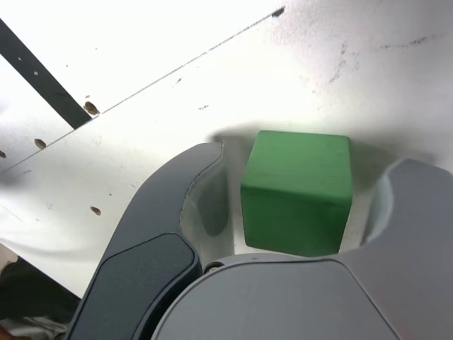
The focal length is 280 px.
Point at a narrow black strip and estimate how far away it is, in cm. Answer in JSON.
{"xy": [42, 81], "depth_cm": 15.1}
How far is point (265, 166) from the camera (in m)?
0.113
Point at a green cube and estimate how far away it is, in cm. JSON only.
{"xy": [298, 187], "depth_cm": 10.2}
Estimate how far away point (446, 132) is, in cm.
10.9
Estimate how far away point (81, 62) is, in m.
0.136
